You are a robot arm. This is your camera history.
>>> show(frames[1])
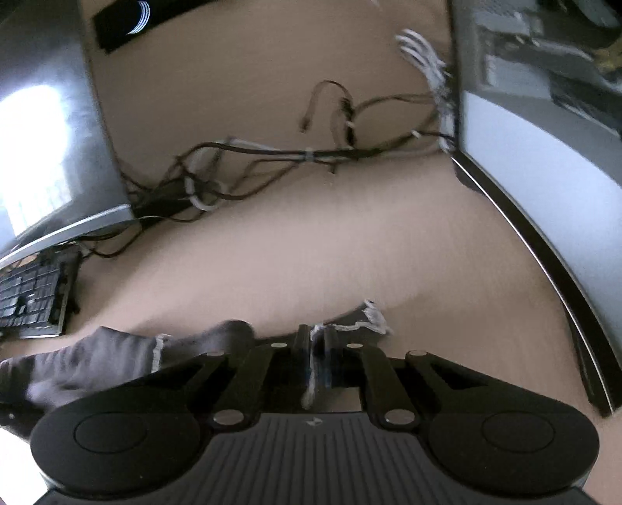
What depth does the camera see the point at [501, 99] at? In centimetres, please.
Estimated at 18 cm.
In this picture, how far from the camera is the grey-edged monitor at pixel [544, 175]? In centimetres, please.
Roughly 15 cm.
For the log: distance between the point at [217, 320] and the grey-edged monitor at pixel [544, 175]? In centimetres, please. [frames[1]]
~30 cm
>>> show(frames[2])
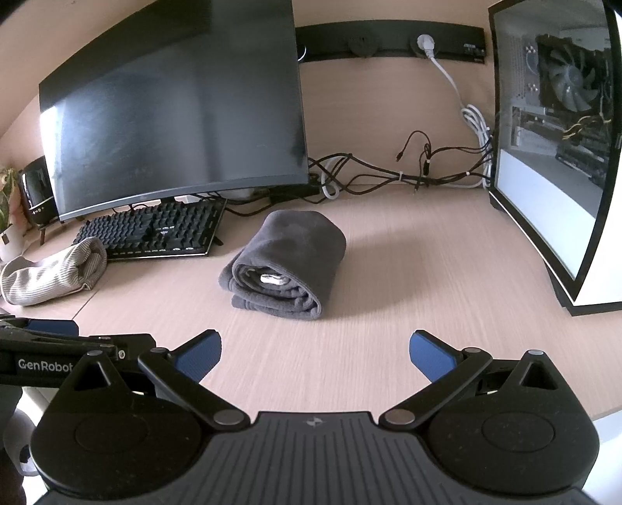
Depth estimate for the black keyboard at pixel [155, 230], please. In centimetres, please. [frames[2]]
49 cm.
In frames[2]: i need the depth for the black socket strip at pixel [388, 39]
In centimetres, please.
Maybe 41 cm.
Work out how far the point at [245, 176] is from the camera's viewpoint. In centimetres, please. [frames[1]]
Roughly 40 cm.
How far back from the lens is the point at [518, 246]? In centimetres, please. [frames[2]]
About 37 cm.
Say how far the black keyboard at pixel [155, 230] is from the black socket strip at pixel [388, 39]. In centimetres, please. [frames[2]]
approx 58 cm
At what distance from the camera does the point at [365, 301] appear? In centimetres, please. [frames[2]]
I'd say 32 cm.
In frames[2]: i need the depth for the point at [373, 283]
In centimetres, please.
Estimated at 35 cm.
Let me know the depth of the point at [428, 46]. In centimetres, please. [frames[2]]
It's 37 cm away.
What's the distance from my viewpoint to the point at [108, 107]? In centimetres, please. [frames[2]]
The camera is 41 cm from the point at [108, 107].
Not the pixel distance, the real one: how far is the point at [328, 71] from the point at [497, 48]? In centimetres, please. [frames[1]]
The distance is about 21 cm.
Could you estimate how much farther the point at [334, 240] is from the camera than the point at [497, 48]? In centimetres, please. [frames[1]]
Just about 15 cm.
